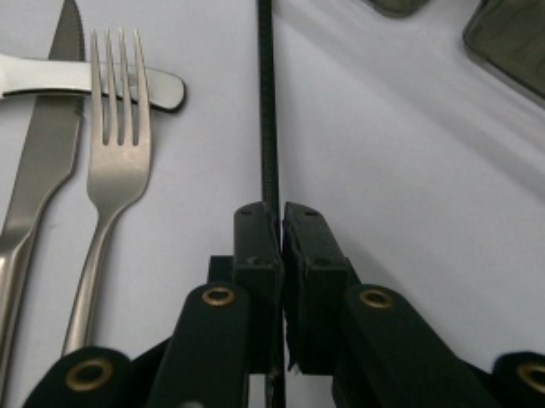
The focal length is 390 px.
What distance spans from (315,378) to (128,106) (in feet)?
0.36

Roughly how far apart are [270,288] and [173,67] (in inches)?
4.59

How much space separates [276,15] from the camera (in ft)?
0.54

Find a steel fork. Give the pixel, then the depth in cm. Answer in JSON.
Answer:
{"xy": [114, 159], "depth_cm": 13.7}

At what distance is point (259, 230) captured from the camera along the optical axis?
0.283 ft

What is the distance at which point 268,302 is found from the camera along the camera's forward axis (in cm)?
7.3

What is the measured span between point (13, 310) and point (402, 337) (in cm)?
11.7

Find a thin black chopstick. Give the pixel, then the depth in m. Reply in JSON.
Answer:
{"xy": [267, 97], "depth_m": 0.142}

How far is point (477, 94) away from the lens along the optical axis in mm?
148

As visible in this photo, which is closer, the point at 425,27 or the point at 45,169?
the point at 45,169

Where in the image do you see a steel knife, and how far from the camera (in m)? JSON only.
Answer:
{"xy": [38, 178], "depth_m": 0.135}

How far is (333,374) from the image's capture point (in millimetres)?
74

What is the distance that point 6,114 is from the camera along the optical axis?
0.15m

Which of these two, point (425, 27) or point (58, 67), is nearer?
point (58, 67)

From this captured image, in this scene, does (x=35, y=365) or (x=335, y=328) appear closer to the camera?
(x=335, y=328)

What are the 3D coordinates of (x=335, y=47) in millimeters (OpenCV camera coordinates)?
(25, -62, 158)

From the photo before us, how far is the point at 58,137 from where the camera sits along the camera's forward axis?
141 mm

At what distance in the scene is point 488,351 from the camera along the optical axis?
115 mm

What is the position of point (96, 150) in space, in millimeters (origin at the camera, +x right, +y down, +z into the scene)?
(-65, -20, 138)
